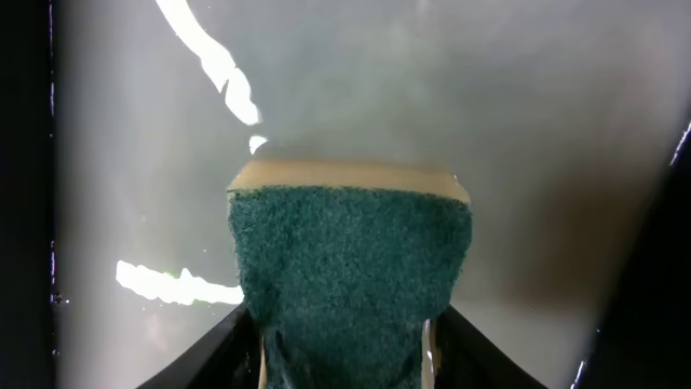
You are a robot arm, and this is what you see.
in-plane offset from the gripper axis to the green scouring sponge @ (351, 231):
right: 0.2 centimeters, up: 2.8 centimeters
